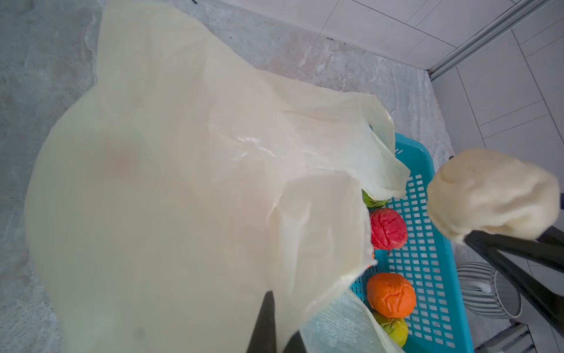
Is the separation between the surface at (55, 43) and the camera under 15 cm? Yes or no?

No.

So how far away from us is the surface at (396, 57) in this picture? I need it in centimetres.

59.3 cm.

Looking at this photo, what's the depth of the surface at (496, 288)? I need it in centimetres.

39.1 cm.

